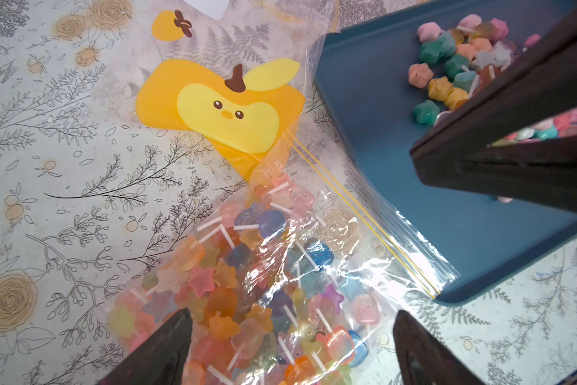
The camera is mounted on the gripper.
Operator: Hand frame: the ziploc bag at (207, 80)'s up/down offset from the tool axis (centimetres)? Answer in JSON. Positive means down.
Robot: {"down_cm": -8}
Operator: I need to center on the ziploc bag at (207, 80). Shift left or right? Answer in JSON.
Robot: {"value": "left"}
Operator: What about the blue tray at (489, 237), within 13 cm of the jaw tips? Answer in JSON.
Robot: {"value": false}
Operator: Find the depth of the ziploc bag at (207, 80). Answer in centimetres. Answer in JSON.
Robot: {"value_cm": 18}
